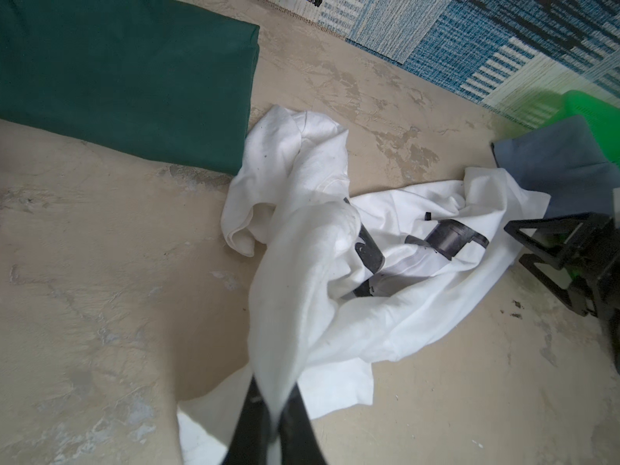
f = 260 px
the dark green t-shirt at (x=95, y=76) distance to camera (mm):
239
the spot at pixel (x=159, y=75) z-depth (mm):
274
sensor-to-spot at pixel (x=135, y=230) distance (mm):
234
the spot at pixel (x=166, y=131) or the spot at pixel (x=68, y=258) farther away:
spot at pixel (x=166, y=131)
